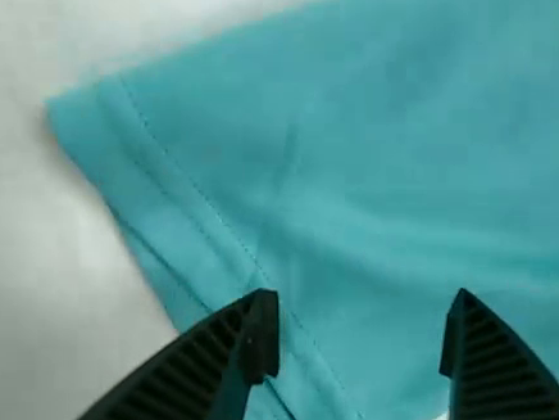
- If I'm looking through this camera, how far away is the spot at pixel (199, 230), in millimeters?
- Roughly 170 mm
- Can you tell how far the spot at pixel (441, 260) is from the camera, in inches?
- Roughly 7.0 in
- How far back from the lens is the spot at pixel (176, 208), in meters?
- Roughly 0.166 m
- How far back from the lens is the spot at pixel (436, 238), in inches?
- Roughly 6.9 in
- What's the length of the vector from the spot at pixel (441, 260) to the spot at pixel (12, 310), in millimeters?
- Roughly 134 mm
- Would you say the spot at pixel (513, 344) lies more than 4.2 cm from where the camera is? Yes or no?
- Yes
